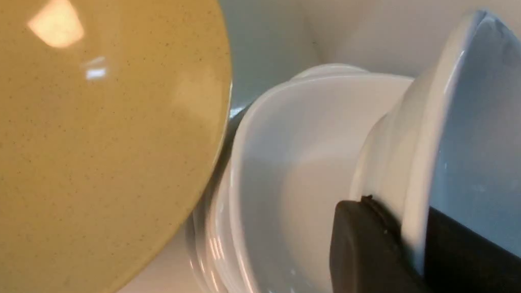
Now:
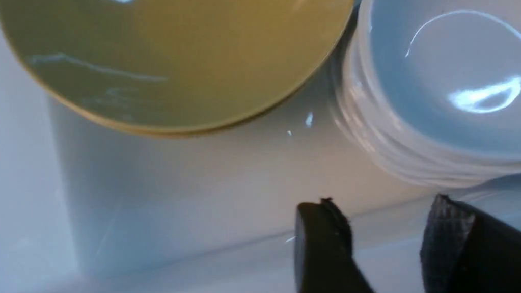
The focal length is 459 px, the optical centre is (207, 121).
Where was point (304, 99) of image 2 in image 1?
hidden
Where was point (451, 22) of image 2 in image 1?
[324, 160]
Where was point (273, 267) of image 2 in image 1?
out of view
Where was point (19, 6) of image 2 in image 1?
out of view
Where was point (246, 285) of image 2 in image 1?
out of view
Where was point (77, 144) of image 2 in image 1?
out of view
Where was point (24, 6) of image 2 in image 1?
out of view
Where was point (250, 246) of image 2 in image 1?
out of view
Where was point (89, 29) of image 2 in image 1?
out of view
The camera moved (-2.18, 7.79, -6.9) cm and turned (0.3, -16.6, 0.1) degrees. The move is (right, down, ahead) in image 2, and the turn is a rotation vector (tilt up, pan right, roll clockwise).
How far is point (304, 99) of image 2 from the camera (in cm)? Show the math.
Same point in image 1: hidden, so can't triangulate
Depth ≈ 36.0 cm
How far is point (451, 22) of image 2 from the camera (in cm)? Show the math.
Same point in image 1: (324, 160)
Lens distortion: small
With the camera's turn undone = (324, 160) rotated by (-0.3, 16.6, -0.1) degrees = (482, 167)
Disparity in y = 167 - 22 = 145 px
Pixels from centre = 167 - 121 = 46 px
Depth = (focal length × move down - pixels from centre × move ahead) / disparity = (459 × 7.79 - 46 × (-6.9)) / 145 = (3575.61 - (-317.4)) / 145 = 3893.01 / 145 = 26.8 cm
